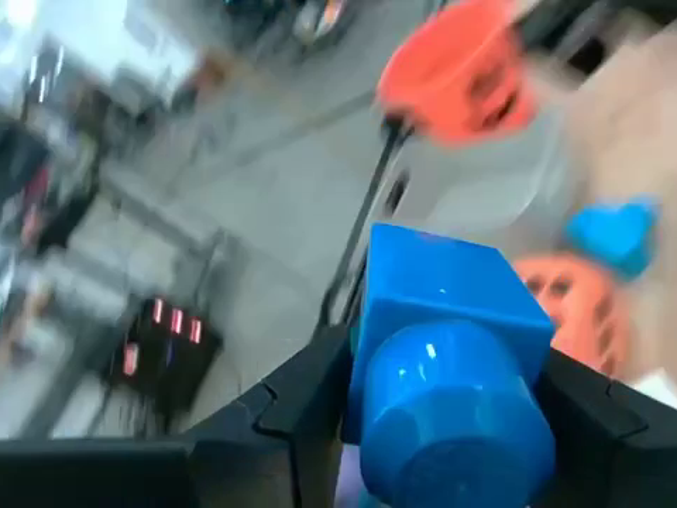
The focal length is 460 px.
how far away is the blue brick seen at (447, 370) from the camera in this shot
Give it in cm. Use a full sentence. The distance between the lens and the blue brick seen at (447, 370) is 6.4 centimetres.
